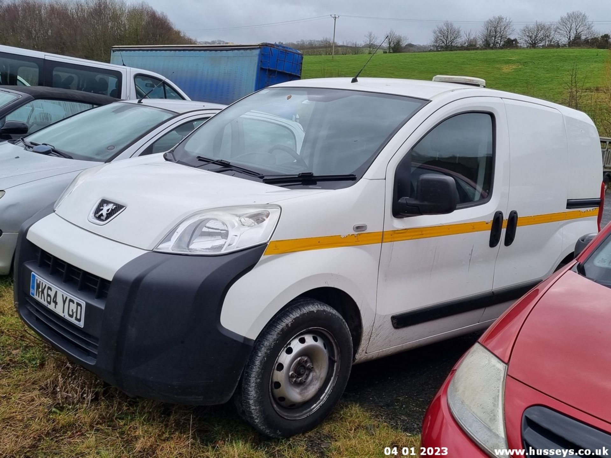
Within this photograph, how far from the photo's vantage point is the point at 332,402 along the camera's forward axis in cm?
285

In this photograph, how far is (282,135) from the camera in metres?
3.40

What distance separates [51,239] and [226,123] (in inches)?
56.4

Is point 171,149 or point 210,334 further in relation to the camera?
point 171,149

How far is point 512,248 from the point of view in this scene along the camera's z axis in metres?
3.62

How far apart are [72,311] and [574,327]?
79.7 inches

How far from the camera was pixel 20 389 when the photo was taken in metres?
2.91

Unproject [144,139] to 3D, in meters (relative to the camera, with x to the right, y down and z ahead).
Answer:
(-1.33, -0.74, 4.75)

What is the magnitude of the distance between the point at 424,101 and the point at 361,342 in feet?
4.56

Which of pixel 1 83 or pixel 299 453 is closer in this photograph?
pixel 299 453

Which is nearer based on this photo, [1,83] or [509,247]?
[509,247]

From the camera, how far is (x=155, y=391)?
237 centimetres

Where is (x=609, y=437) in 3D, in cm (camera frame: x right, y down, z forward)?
(80, 55, 150)

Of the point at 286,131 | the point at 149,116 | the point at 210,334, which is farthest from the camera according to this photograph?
the point at 149,116

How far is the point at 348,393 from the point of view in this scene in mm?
3266

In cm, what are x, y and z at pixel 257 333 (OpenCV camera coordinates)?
(-20, 44, 243)

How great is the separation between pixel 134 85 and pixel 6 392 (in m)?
7.04

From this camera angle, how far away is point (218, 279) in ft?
7.54

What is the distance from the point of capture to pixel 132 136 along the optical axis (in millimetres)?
4809

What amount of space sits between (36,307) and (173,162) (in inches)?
43.7

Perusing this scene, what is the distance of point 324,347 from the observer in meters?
2.76

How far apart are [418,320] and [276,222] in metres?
1.14

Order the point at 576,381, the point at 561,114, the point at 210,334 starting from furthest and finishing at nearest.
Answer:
1. the point at 561,114
2. the point at 210,334
3. the point at 576,381
